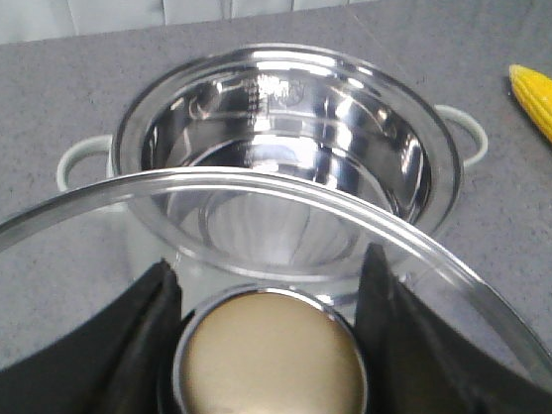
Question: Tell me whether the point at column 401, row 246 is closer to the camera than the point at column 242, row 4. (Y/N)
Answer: Y.

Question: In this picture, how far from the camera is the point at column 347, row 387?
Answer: 3.7 inches.

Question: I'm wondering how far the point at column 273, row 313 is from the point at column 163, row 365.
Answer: 1.0 inches.

